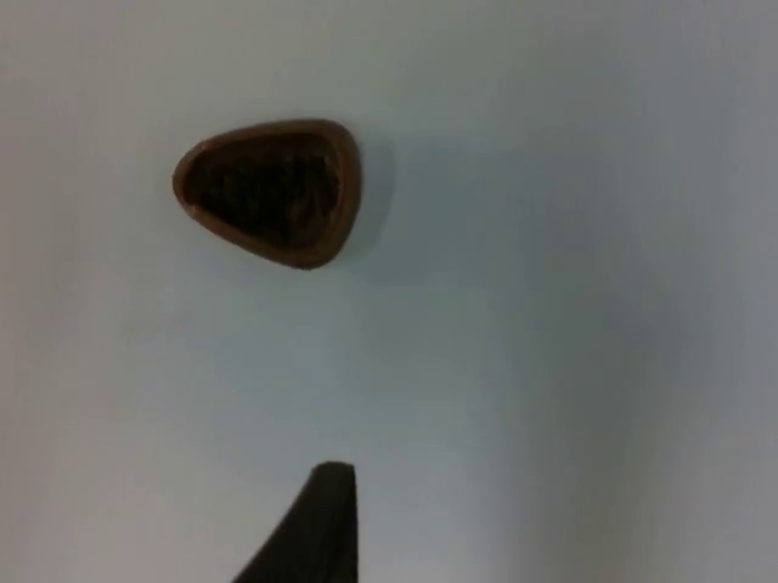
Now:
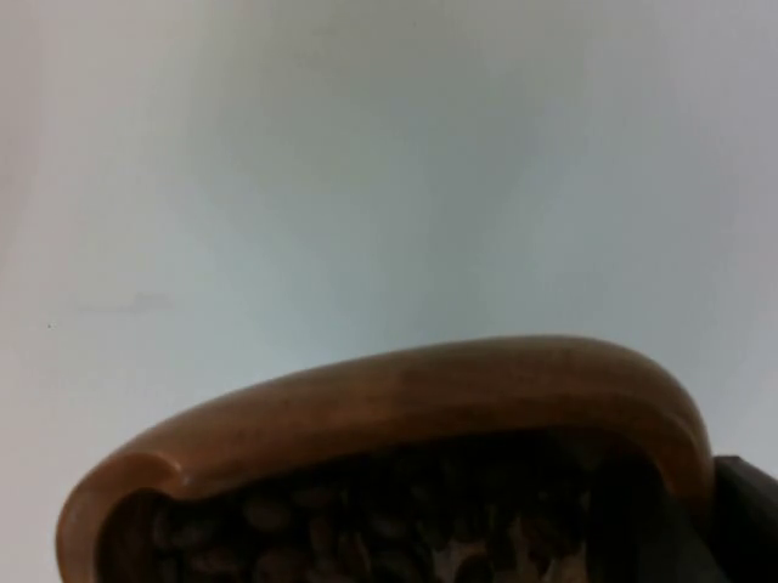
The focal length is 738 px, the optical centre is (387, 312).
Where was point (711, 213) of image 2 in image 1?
[621, 193]
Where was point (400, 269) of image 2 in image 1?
[370, 273]
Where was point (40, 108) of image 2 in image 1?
[111, 199]
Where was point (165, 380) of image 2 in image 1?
[199, 381]
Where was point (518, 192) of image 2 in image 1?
[454, 202]
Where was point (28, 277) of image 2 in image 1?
[103, 314]
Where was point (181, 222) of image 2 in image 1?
[205, 261]
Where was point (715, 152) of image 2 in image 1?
[611, 147]
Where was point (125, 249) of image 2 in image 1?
[168, 285]
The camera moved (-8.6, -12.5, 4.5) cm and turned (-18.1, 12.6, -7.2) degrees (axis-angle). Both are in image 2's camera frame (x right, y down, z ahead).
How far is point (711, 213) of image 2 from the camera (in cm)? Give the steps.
Same point in image 1: (621, 193)
Lens distortion: small
Without the rotation = (621, 193) rotated by (18.1, -12.6, 7.2) degrees = (494, -32)
Parallax in y = -32 - 213 = -245 px
Pixels from centre = -32 - 312 = -344 px
Depth = (focal length * move down - pixels from centre * move ahead) / parallax = (738 * (-12.5) - (-344) * 4.5) / (-245) = (-9225 - (-1548)) / (-245) = -7677 / (-245) = 31.3 cm
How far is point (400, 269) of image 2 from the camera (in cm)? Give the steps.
Same point in image 1: (370, 273)
Lens distortion: small
Without the rotation = (370, 273) rotated by (18.1, -12.6, 7.2) degrees = (217, 8)
Parallax in y = 8 - 269 = -261 px
Pixels from centre = 8 - 312 = -304 px
Depth = (focal length * move down - pixels from centre * move ahead) / parallax = (738 * (-12.5) - (-304) * 4.5) / (-261) = (-9225 - (-1368)) / (-261) = -7857 / (-261) = 30.1 cm
